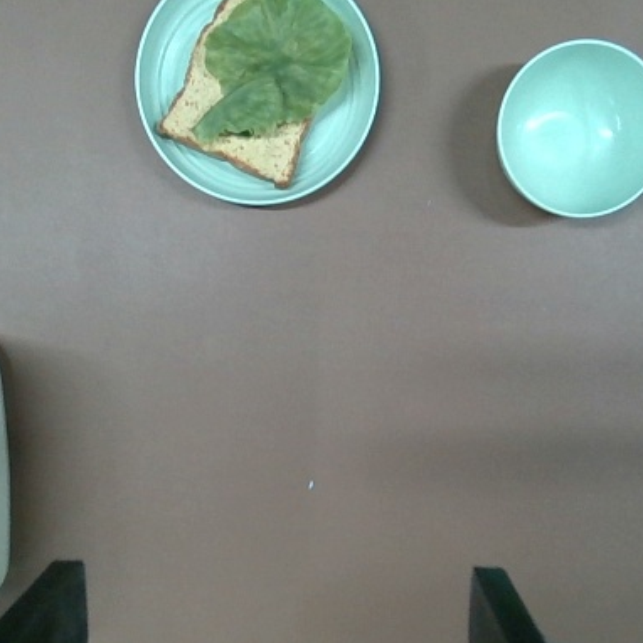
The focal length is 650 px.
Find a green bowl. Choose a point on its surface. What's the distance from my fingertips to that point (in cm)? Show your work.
Where the fingertips would meet: at (279, 602), depth ≈ 16.4 cm
Green bowl: at (586, 111), depth ≈ 53.7 cm
Forward = object depth - fingertip depth = 53.7 - 16.4 = 37.3 cm
Right of the fingertips ≈ 23.1 cm
Down from the fingertips ≈ -26.4 cm
Distance = √(forward² + right² + down²) = √(37.3² + 23.1² + (-26.4)²) = 51.2 cm
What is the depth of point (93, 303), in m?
0.569
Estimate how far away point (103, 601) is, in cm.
59.5
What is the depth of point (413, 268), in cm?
56.5
